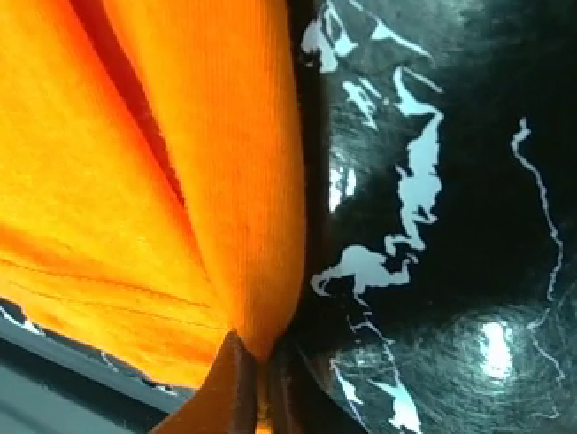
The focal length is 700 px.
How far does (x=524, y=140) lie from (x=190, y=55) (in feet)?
0.144

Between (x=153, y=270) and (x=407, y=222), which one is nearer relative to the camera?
(x=407, y=222)

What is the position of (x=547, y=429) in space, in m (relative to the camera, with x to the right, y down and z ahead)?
(0.045, 0.037, 0.118)

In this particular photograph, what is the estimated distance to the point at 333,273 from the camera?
0.122 m

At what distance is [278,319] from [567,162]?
0.197 feet

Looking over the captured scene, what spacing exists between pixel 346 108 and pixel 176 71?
0.078 feet

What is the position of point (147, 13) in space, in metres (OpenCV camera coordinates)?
(-0.018, -0.026, 0.091)

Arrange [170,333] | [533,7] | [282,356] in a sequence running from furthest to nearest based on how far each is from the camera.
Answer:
1. [170,333]
2. [282,356]
3. [533,7]

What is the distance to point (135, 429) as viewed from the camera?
0.245 meters

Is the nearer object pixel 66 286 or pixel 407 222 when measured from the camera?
pixel 407 222

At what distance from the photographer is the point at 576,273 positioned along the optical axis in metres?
0.093

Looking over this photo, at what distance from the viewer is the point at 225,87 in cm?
9.5

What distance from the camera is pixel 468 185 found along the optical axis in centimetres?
9.3

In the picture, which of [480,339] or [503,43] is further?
[480,339]

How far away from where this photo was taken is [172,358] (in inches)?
6.52

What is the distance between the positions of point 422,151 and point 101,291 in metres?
0.092

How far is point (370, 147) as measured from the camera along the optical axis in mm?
98

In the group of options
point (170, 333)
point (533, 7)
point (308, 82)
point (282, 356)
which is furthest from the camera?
point (170, 333)

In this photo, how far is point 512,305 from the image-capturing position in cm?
10.3

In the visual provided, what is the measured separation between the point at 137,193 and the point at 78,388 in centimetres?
15.9

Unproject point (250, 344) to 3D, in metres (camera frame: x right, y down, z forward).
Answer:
(-0.007, 0.024, 0.128)

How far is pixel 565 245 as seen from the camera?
0.298 ft
